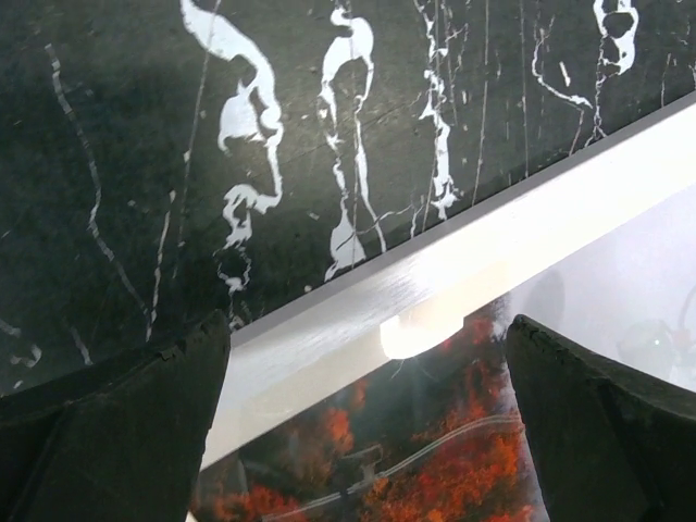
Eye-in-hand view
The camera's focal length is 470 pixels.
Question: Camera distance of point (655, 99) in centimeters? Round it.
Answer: Approx. 22 cm.

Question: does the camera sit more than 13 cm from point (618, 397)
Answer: No.

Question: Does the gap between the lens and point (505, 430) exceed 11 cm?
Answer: Yes.

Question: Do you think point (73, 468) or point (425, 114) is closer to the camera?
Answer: Point (73, 468).

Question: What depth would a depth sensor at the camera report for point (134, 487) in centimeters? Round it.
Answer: Approx. 9 cm.

